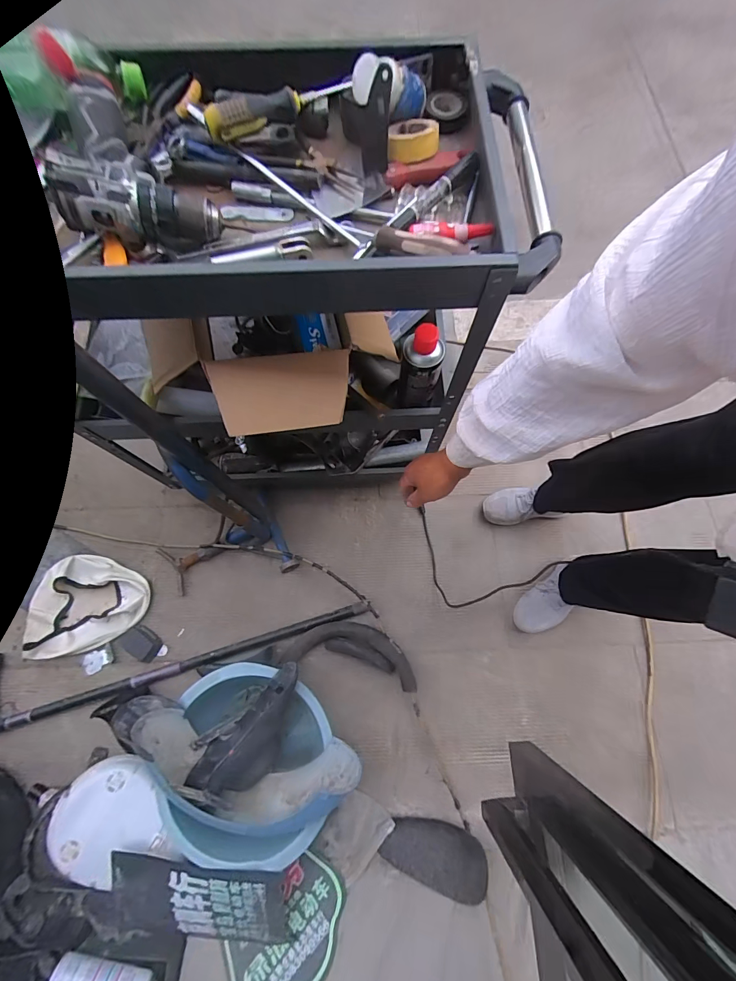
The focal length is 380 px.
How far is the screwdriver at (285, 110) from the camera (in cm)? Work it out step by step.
Edges: (204, 127), (351, 81)
Physical size parallel to the image plane ≈ 17.9 cm
Size in pixels = sqrt((351 - 204)^2 + (127 - 81)^2) = 154 px
Distance from the camera = focal length * physical size / size in pixels = 380 * 17.9 / 154 = 44.2 cm
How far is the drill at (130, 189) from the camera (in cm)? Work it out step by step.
Edges: (70, 85), (212, 243)
Physical size parallel to the image plane ≈ 24.1 cm
Size in pixels = sqrt((212 - 70)^2 + (243 - 85)^2) = 212 px
Distance from the camera = focal length * physical size / size in pixels = 380 * 24.1 / 212 = 43.2 cm
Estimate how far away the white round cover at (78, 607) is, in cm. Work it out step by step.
Edges: (27, 607), (149, 607)
Physical size parallel to the image plane ≈ 30.6 cm
Size in pixels = 149 - 27 = 122 px
Distance from the camera = focal length * physical size / size in pixels = 380 * 30.6 / 122 = 95.3 cm
